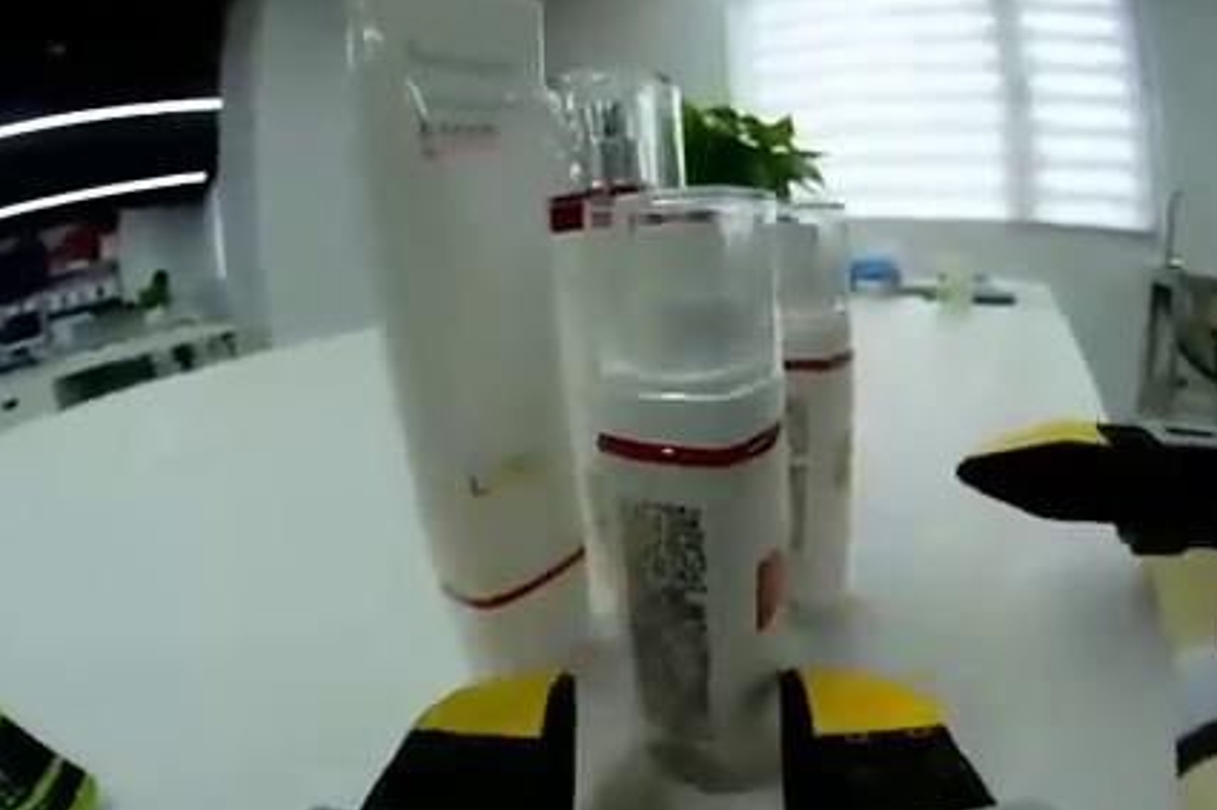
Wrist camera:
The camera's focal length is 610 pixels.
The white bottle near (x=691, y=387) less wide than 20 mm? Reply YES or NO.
NO
